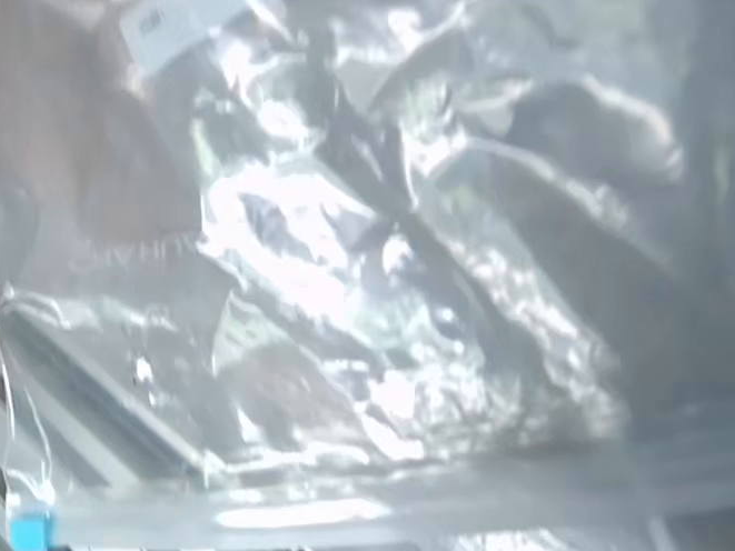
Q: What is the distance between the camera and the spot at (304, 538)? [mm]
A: 227
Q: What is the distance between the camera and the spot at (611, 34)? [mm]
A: 196
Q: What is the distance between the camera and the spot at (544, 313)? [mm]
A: 202
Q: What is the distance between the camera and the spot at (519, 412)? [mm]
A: 205
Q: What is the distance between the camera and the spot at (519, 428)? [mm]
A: 205
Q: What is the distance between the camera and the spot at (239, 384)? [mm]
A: 237
